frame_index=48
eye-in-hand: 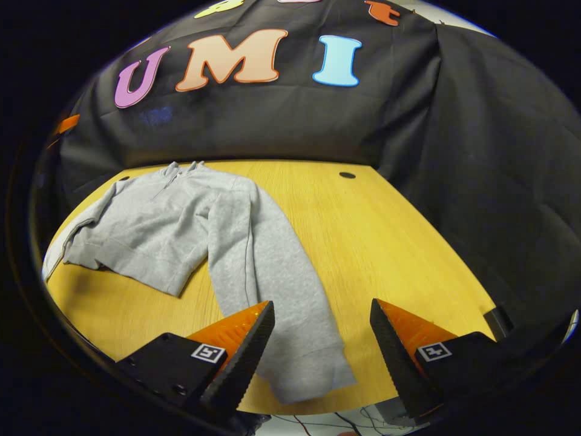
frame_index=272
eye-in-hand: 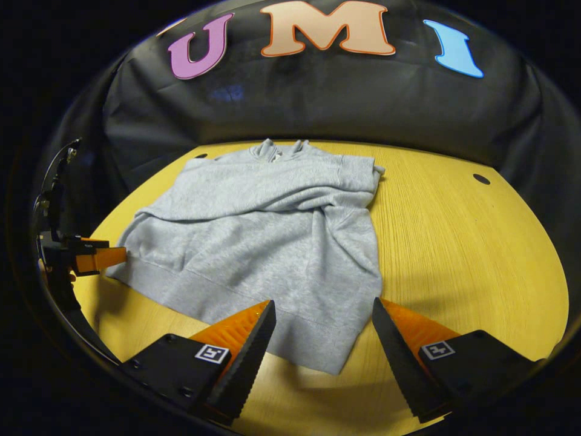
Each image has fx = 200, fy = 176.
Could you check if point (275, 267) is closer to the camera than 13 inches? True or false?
true
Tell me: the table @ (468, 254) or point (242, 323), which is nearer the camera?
point (242, 323)
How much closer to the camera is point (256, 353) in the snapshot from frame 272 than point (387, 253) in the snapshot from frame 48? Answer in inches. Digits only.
8.1
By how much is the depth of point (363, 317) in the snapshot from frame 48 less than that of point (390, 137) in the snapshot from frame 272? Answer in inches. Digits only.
10.5
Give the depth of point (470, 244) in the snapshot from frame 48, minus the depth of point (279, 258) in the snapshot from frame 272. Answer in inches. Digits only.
9.9
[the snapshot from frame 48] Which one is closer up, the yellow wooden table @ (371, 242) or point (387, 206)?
yellow wooden table @ (371, 242)
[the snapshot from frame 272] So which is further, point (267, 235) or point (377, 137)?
point (377, 137)
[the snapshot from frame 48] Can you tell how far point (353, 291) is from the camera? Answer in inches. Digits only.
9.1
